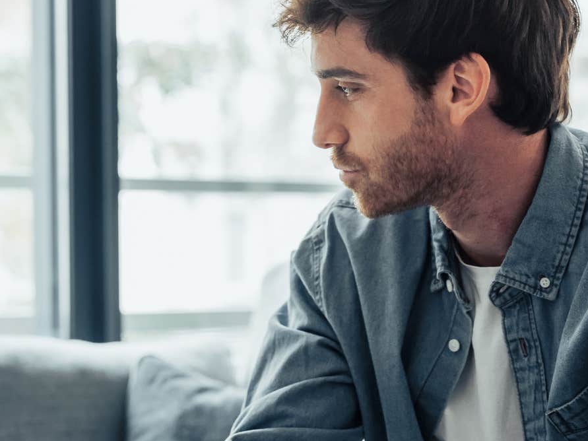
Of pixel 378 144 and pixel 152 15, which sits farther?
pixel 152 15

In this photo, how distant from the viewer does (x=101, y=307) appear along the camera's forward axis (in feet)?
8.00

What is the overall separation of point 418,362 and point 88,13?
143 centimetres

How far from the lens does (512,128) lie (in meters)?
1.36

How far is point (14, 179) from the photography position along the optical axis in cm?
308

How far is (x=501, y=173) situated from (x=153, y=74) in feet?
4.67

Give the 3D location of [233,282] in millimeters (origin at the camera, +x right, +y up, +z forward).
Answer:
(-158, -163, 2882)

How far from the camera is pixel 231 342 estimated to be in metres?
2.90

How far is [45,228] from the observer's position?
2514mm

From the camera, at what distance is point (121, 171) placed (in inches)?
101

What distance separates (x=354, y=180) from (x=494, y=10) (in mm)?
270

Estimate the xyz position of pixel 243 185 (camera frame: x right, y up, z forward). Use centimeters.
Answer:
(-13, 9, 287)

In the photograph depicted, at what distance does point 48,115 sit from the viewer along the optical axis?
2514mm

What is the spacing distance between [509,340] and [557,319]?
0.06 m

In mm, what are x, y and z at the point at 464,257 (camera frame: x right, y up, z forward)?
(223, -49, 1413)

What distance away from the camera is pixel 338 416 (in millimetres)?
1363

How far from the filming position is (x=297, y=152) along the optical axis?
293 cm

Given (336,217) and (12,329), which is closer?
(336,217)

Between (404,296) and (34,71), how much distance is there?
4.75 feet

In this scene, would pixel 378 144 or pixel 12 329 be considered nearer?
pixel 378 144

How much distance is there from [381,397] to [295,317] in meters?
0.17
